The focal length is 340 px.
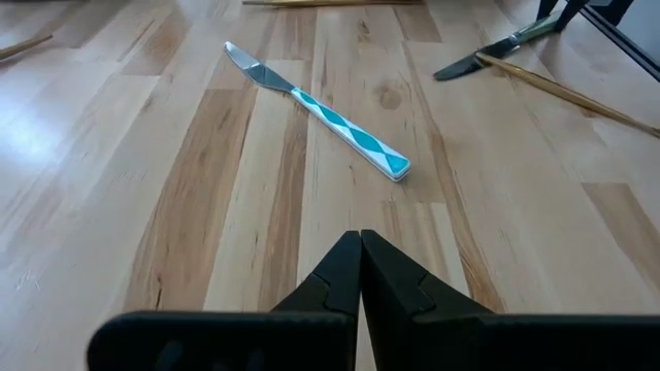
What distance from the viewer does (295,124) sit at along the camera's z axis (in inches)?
9.92

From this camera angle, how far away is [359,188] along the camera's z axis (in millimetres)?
213

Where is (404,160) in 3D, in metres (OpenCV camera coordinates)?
(0.047, -0.018, 0.215)

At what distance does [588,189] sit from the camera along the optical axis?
0.708ft

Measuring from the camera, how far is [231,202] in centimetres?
20.3

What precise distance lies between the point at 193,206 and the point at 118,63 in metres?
0.197

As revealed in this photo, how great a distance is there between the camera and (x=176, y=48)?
1.058ft

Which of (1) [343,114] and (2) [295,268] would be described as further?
(1) [343,114]

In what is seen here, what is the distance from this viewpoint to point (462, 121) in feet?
0.848

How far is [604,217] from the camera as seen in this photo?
0.201 m

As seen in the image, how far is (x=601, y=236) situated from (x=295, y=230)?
17.8 centimetres

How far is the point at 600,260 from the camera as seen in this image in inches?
7.18

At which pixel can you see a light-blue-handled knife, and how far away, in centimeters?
[330, 113], 24.9 centimeters

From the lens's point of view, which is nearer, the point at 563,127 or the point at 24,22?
the point at 563,127

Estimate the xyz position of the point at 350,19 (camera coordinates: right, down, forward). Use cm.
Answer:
(2.0, -19.0, 37.2)

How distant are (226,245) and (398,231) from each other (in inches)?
3.82

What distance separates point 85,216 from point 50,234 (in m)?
0.018

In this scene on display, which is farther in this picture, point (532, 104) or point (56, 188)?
point (532, 104)
